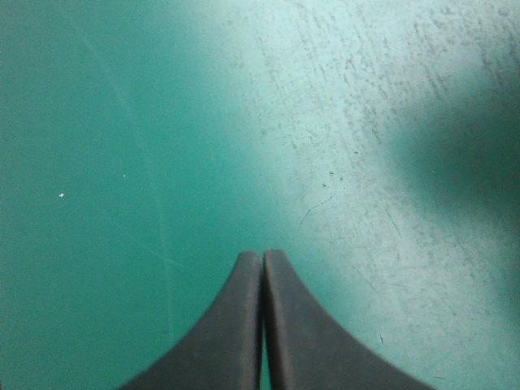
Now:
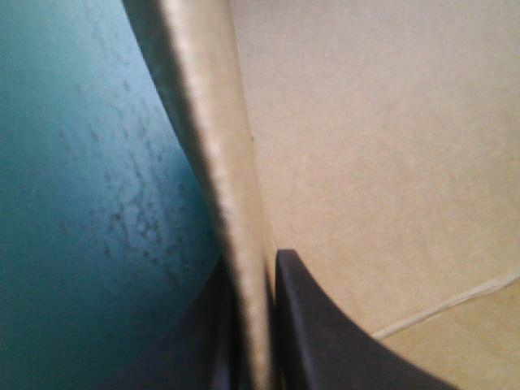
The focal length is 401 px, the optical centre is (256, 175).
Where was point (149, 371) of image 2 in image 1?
on the gripper
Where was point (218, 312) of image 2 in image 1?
on the gripper
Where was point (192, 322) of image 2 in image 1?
on the gripper
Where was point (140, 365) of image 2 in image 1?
on the gripper
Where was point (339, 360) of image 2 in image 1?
on the gripper
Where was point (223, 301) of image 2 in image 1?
on the gripper
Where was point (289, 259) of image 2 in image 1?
on the gripper
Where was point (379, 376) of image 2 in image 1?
on the gripper
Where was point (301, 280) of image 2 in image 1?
on the gripper
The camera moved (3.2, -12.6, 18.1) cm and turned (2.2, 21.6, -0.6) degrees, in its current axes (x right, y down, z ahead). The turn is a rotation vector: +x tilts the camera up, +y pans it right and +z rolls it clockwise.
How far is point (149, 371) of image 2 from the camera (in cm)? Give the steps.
Match in image 1: it moves with the camera, so can't triangulate
Depth by eye ≈ 6.3 cm
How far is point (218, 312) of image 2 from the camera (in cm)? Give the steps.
Match in image 1: it moves with the camera, so can't triangulate
Depth by eye ≈ 8.3 cm
